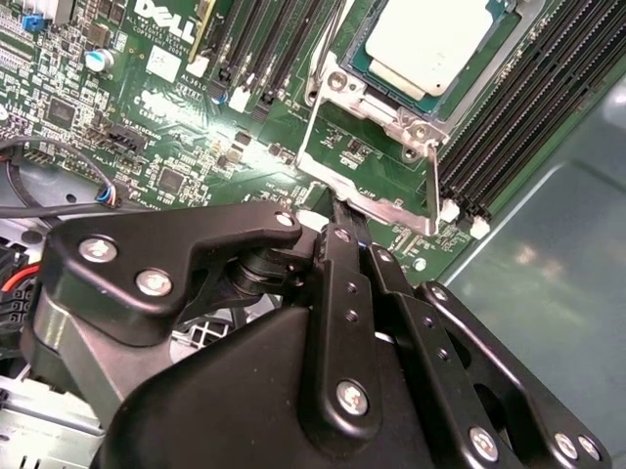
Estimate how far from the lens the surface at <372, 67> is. The z-distance from the camera to the surface at <372, 67> is 16.8 cm.
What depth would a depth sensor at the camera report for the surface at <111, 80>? The distance between the camera and the surface at <111, 80> comes out to 17.7 cm.
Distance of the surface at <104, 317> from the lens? The z-distance from the camera to the surface at <104, 317> is 6.6 cm.
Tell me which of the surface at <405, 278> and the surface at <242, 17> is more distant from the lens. Comparing how far the surface at <405, 278> and the surface at <242, 17> are from the camera, the farther is the surface at <242, 17>.
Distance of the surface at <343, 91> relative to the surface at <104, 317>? From the surface at <104, 317> to the surface at <343, 91> it is 14.4 cm.
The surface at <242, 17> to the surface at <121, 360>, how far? The surface at <242, 17> and the surface at <121, 360> sit about 14.9 cm from each other.
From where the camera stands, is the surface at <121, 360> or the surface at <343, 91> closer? In the comparison between the surface at <121, 360> and the surface at <343, 91>, the closer to the camera is the surface at <121, 360>.
